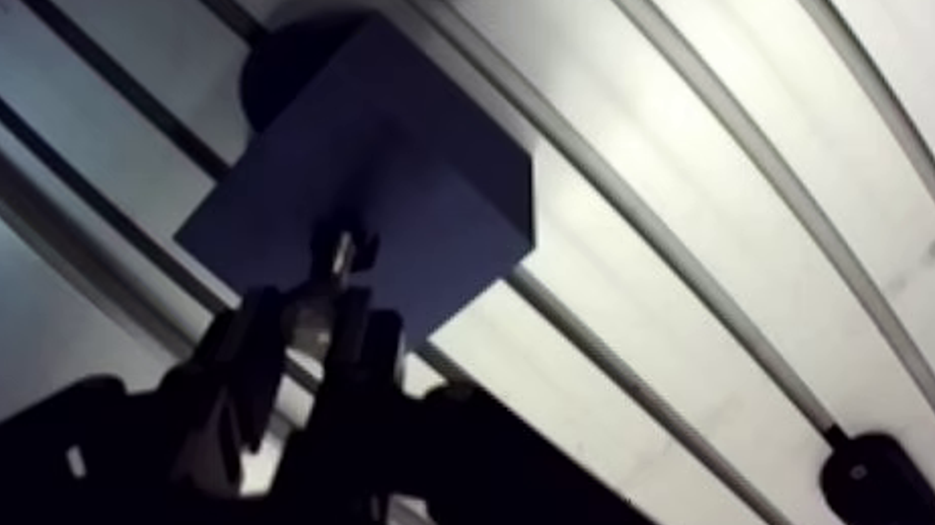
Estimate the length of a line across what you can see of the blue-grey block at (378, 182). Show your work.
Real size ~ 7.9 cm
Opposite edges: (260, 134), (532, 245)
Apparent size = sqrt((532 - 260)**2 + (245 - 134)**2) = 294 px
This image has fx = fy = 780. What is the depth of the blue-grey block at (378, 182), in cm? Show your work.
Distance from the camera = focal length * real size / apparent size = 780 * 7.9 / 294 = 21.0 cm
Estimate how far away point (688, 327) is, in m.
0.297
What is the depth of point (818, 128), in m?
0.256
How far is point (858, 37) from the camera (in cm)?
24.0
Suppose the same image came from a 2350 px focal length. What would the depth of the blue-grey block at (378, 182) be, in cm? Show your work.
Distance from the camera = focal length * real size / apparent size = 2350 * 7.9 / 294 = 63.1 cm
